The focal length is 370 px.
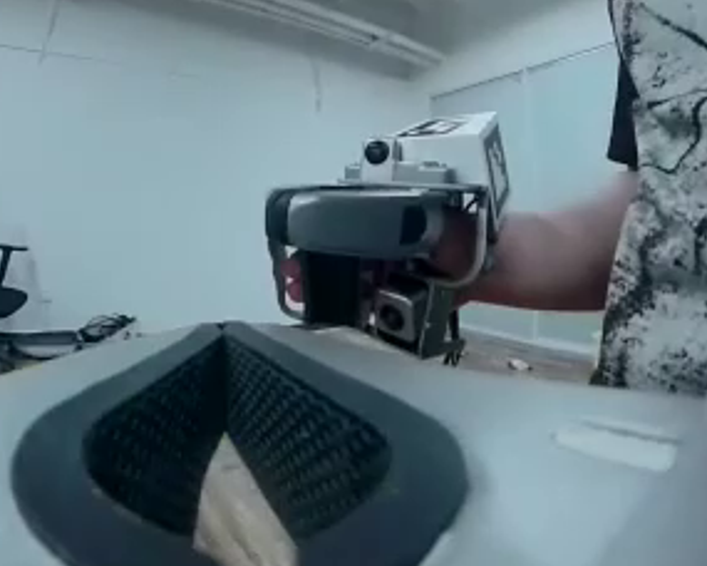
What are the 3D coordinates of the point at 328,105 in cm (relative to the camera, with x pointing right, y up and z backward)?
(-16.4, 169.3, -341.3)

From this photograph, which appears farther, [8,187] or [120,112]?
[120,112]

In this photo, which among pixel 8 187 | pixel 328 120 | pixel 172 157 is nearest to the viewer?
pixel 8 187

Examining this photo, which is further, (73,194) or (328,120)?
(328,120)

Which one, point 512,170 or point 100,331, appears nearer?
point 100,331

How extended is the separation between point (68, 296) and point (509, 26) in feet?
14.969

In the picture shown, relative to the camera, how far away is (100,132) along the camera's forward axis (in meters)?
2.095

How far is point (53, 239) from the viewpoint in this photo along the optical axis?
6.727ft

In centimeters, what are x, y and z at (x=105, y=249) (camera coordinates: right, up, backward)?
(-174.2, 14.1, -231.4)

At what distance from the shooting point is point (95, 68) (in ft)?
6.389

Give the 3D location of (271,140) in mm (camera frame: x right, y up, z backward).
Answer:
(-667, 1221, -3053)

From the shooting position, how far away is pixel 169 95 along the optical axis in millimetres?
2381

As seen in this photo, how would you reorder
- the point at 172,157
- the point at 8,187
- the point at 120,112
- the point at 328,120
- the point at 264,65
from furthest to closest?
the point at 328,120 > the point at 264,65 > the point at 172,157 > the point at 120,112 > the point at 8,187

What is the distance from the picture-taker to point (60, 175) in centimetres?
197.8

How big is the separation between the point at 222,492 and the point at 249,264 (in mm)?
2014

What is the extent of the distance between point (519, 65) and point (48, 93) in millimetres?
4132

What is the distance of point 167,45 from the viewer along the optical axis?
7.456ft

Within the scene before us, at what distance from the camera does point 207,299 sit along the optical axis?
2925mm

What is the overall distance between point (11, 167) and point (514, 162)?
424.5 centimetres

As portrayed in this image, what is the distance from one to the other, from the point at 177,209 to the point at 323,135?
1609 millimetres

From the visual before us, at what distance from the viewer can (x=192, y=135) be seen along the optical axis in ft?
8.432

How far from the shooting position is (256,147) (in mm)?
2968

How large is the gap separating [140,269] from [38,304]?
79.8cm
